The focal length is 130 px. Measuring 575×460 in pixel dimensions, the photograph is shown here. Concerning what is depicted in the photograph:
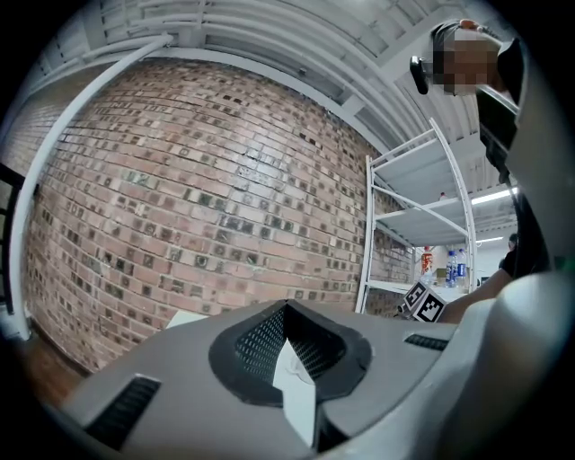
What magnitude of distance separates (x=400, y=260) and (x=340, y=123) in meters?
1.405

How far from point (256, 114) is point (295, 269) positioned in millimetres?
907

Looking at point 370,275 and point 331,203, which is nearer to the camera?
point 331,203

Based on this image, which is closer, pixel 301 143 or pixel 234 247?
pixel 234 247

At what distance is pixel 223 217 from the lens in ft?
1.734

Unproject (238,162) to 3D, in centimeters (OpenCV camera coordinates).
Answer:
(-23.3, -31.4, 58.6)

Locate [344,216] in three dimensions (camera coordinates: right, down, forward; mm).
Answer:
(356, -70, 809)

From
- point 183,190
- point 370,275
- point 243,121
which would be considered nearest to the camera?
point 183,190

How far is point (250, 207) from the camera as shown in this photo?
1.909 ft

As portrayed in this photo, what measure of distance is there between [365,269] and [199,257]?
0.887m

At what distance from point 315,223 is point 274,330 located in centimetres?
65.6

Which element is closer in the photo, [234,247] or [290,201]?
[234,247]

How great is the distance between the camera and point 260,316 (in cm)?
7.6

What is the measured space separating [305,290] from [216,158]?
762 mm

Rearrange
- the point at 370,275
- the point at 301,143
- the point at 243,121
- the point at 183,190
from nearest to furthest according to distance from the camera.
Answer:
the point at 183,190
the point at 243,121
the point at 301,143
the point at 370,275

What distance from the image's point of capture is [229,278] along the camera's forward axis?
0.503 metres

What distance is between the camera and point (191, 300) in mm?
428

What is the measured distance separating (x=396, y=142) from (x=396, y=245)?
1.345 m

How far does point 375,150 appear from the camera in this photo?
118.5cm

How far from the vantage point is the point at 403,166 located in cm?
77.5

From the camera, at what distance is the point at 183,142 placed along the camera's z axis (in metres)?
0.485

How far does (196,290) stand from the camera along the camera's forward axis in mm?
443

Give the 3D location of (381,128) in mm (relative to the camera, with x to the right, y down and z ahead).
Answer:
(1114, -1193, 1200)
